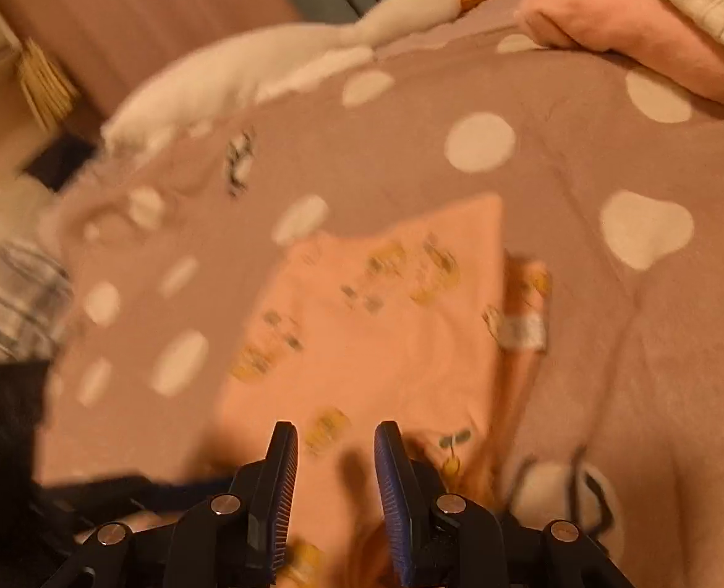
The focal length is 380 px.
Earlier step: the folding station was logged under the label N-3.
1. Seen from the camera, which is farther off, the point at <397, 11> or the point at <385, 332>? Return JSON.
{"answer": "point at <397, 11>"}
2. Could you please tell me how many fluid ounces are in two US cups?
16 fluid ounces
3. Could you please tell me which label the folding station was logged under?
The folding station was logged under the label N-3.
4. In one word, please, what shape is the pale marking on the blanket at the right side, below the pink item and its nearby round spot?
Heart
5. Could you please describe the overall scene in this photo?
A black two-jawed gripper is positioned over a folded orange cloth item with small yellow printed figures. The cloth lies on a dusty pink blanket with pale spots, and a long white plush-looking object and a pink item rest toward the back.
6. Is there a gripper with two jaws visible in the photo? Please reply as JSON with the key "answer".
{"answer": "yes"}
